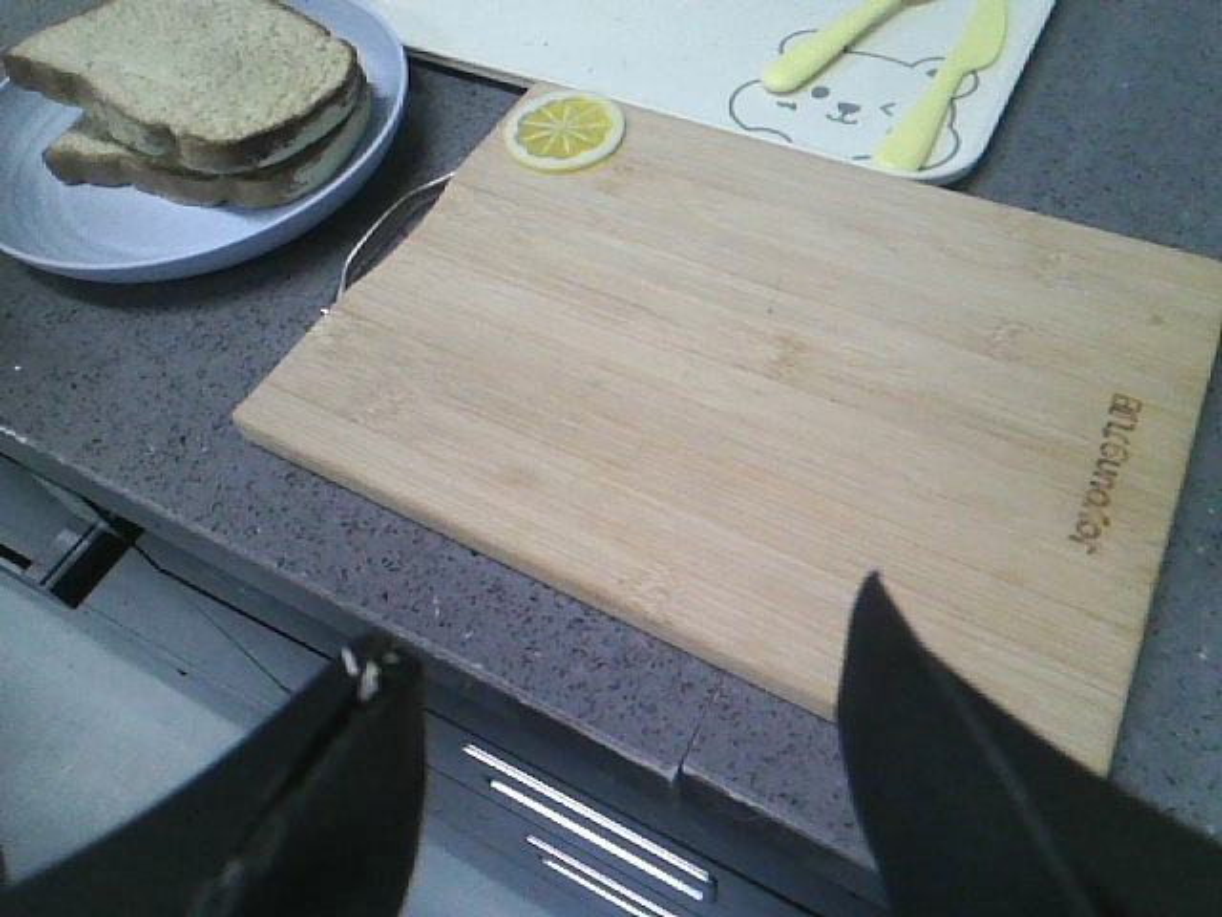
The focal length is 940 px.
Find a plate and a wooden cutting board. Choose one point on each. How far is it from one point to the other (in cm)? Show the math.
Plate: pixel (73, 230), depth ≈ 46.4 cm
Wooden cutting board: pixel (711, 377), depth ≈ 36.7 cm
Gap in the image plane ≈ 31.1 cm
Depth gap = 46.4 - 36.7 = 9.7 cm
Straight-line distance = √(gap in the image plane² + depth gap²) = √(31.1² + 9.7²) = 32.6 cm
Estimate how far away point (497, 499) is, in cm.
34.4
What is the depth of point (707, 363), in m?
0.371
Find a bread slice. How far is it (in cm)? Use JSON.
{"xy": [201, 85], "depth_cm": 43.6}
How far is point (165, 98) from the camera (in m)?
0.429
